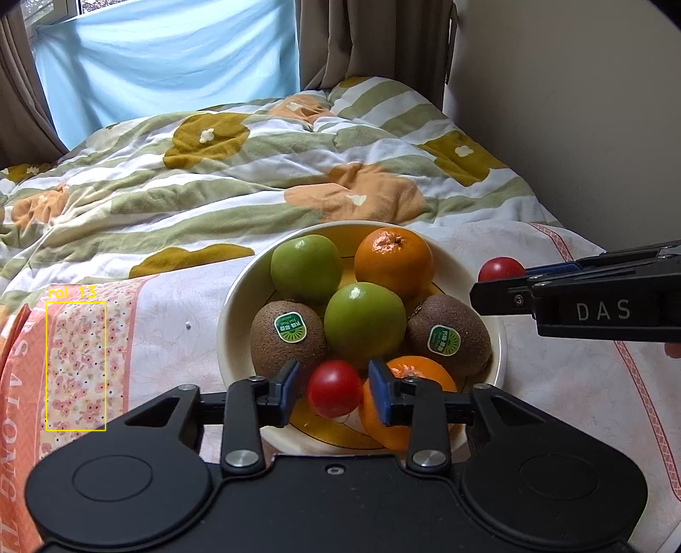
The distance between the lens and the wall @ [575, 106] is 570 millimetres.
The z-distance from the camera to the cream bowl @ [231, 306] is 216 millimetres.
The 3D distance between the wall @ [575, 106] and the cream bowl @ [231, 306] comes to 980 millimetres.
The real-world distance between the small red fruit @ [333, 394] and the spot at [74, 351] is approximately 254 millimetres.
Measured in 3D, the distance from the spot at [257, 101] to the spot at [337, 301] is 1161 millimetres.
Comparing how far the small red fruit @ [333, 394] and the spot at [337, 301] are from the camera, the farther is the spot at [337, 301].
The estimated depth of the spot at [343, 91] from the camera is 960 millimetres.
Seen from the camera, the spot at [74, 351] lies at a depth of 220 millimetres.
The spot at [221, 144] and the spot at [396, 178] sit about 454 millimetres from each other.
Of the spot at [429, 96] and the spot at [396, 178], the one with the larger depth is the spot at [429, 96].
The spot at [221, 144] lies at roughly 717 millimetres from the camera.
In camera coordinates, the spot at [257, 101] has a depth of 1030 millimetres.
